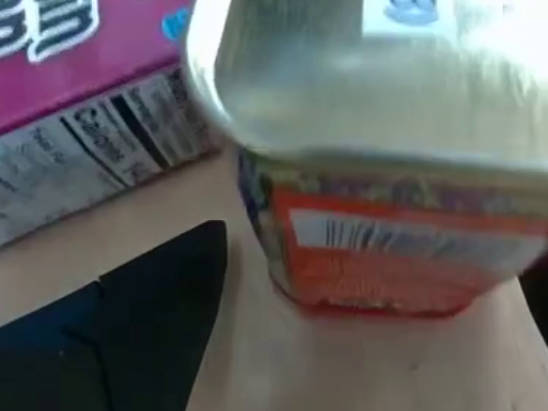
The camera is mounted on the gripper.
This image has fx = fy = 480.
**Question:** To reach the tin at [458, 94], how far do I go left or right, up or down, forward or back? Report lengths in mm. Positive means right and up and forward.
**Answer:** [+1, +46, -51]

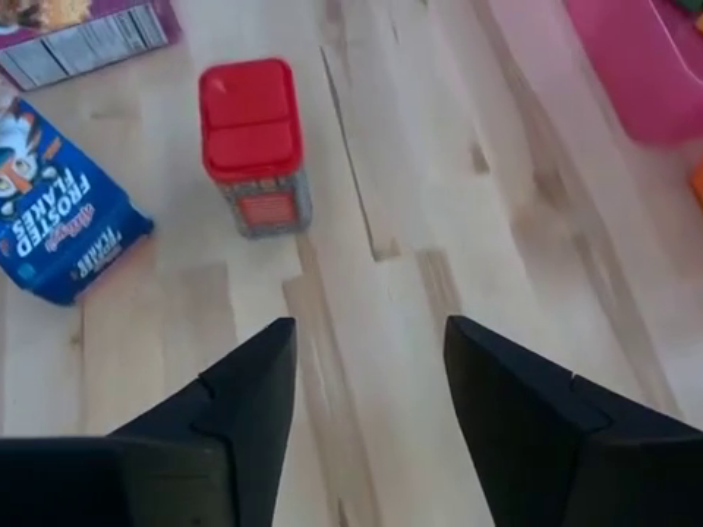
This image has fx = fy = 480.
**Question:** To reach the jar at [254, 147], how far do I go left or right, up or down, forward or back? Report lengths in mm. Positive means right and up and forward.
**Answer:** [-49, +27, +131]

